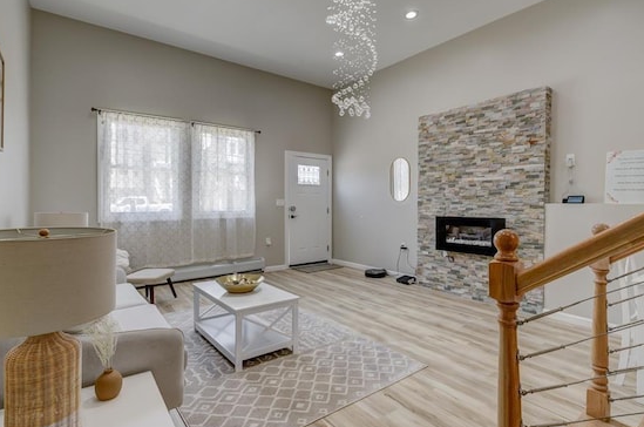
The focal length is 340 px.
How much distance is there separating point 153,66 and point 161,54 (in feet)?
0.70

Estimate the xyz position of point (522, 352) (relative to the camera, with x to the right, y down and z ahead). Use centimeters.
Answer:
(163, 113, 285)

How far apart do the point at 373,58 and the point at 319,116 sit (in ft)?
5.62

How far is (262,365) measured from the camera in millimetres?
2569

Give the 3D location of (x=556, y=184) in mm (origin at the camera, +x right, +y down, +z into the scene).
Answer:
(2526, -314, 3741)

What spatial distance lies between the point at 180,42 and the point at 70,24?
1.25m

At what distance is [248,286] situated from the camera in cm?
279

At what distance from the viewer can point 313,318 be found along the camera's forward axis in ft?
11.6

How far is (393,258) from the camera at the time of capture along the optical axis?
5563 mm

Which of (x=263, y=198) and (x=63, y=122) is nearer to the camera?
(x=63, y=122)

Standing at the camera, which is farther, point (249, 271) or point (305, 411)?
point (249, 271)

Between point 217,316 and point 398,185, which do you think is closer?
point 217,316

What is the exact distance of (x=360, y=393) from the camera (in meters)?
2.21

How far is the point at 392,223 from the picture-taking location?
5.57 meters

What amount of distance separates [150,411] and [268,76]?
5461mm

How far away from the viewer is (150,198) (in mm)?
4615

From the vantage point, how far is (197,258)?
5.07m

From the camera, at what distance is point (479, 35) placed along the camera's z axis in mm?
4337

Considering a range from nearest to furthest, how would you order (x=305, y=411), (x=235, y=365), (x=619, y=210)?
(x=305, y=411), (x=235, y=365), (x=619, y=210)

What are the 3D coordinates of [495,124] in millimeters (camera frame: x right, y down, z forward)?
(2059, -1056, 4091)

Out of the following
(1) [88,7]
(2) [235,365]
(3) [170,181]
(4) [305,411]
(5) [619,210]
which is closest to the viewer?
(4) [305,411]

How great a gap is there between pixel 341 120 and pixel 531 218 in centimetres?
378

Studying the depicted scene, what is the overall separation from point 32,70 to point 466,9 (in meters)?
5.02
